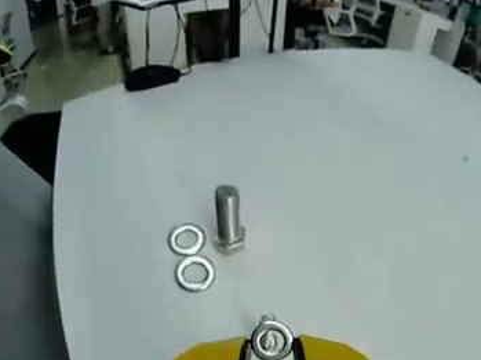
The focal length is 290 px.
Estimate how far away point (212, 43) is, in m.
2.228
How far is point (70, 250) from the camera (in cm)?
25.6
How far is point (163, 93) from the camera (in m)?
0.480
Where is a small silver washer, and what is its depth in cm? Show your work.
Pixel: (195, 286)
Edges: (175, 273), (214, 273)
Span in pixels = 214 - 175 = 39 px
Real span: about 3.5 cm
Distance = focal length * real span / span in pixels = 290 * 3.5 / 39 = 26.0 cm
